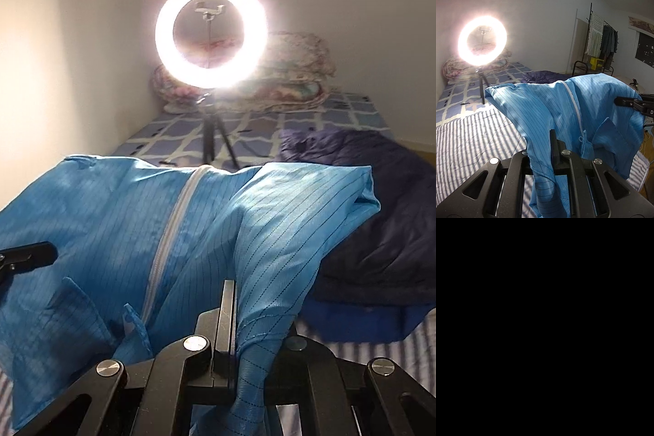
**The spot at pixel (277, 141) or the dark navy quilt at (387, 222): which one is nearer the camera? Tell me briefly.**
The dark navy quilt at (387, 222) is nearer the lens.

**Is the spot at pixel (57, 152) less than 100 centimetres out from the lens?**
Yep.

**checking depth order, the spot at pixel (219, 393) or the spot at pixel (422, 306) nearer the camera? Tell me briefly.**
The spot at pixel (219, 393) is closer.

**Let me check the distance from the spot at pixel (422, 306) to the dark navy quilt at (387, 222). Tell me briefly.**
approx 12.1 centimetres

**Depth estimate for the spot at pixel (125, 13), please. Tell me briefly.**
Looks like 85.4 centimetres.

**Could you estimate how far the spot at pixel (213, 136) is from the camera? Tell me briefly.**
Depth: 68.8 centimetres.

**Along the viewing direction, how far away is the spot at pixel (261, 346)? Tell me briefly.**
It's 7.7 centimetres away.

